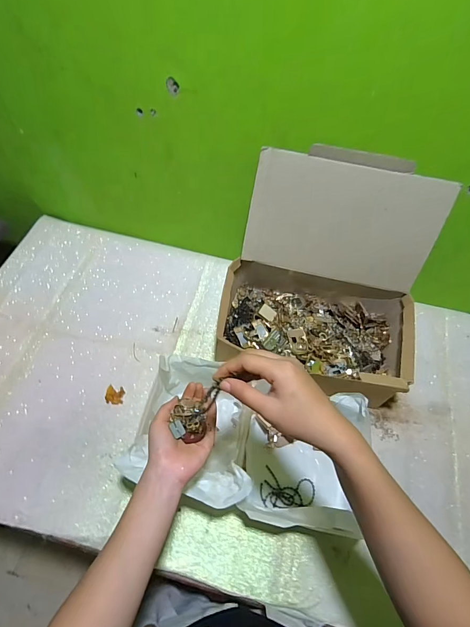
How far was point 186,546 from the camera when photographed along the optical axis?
477 mm

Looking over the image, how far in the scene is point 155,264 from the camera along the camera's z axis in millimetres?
768

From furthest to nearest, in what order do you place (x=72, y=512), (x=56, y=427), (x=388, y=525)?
(x=56, y=427) > (x=72, y=512) > (x=388, y=525)

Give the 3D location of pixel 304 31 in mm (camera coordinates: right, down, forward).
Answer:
(86, -350, 452)

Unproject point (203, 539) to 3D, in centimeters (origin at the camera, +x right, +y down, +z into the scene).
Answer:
(-4.8, 34.1, 48.3)

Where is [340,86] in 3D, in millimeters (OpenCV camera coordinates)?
(141, -304, 485)

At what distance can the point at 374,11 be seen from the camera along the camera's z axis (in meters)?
0.420

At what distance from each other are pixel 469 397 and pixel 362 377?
0.840ft

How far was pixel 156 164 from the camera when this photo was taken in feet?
2.091

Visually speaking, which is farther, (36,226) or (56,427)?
(36,226)

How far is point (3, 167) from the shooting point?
0.735 metres

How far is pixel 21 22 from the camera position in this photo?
505 millimetres

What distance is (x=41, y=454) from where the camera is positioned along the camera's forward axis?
535 mm

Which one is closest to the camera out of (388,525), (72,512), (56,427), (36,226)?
(388,525)

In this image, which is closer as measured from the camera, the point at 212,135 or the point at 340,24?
the point at 340,24

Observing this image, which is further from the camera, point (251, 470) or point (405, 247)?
point (405, 247)

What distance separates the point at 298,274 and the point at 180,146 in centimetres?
31.0

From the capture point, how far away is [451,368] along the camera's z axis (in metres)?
0.664

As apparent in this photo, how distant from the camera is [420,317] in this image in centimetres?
72.2

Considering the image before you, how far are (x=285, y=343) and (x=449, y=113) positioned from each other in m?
0.400

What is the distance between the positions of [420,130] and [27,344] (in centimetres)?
74.4

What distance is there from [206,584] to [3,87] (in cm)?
86.0

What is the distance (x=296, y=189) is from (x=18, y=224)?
2.193ft
